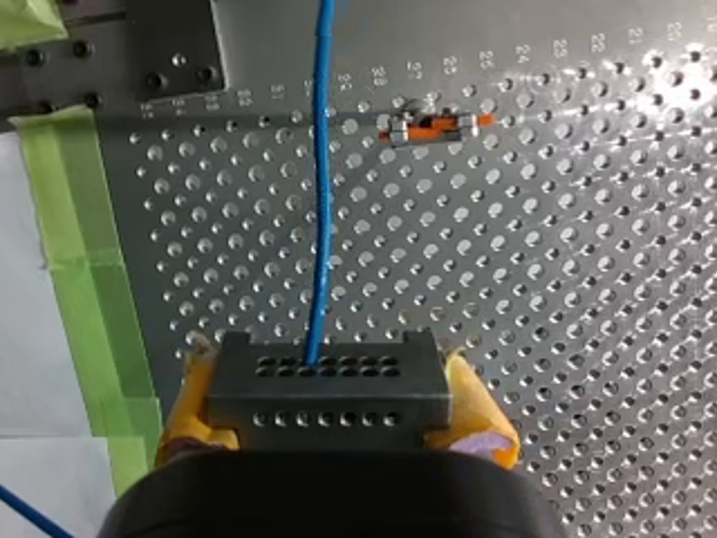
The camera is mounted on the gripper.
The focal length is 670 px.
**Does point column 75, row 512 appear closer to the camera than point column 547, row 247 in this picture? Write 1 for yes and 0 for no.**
0

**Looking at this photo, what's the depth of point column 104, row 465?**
461 mm

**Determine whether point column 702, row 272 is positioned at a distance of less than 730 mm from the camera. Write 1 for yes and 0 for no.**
1

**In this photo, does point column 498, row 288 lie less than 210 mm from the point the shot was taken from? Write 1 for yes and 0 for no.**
0

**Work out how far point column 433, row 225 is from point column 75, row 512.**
328 mm

